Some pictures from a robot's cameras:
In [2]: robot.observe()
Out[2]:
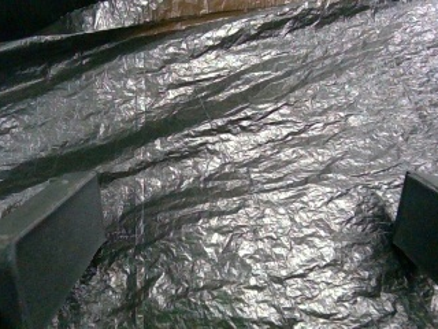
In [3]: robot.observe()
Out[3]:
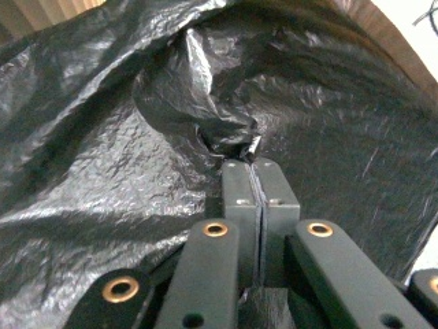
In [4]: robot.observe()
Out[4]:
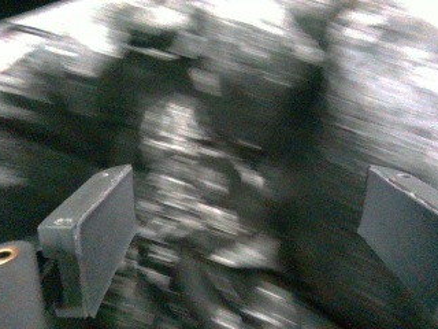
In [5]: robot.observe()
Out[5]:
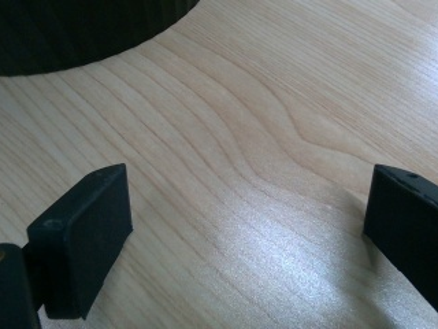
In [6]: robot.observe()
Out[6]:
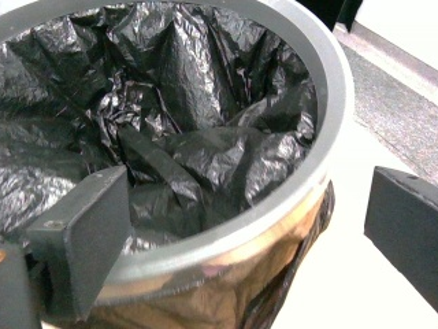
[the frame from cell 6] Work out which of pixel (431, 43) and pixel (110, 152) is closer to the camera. Pixel (110, 152)
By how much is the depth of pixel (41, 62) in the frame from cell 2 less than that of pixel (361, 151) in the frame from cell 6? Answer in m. 0.360 metres
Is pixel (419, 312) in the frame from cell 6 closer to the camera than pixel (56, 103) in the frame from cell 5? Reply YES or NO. NO
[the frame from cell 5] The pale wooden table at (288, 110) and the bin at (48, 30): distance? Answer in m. ~0.101 metres
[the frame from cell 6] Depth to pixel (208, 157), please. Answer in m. ~0.188 metres
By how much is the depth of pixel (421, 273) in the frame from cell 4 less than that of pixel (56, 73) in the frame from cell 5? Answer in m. 0.065 metres
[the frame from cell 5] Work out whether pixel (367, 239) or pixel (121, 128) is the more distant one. Pixel (121, 128)
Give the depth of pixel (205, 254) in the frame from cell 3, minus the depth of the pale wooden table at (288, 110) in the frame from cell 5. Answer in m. -0.061 metres
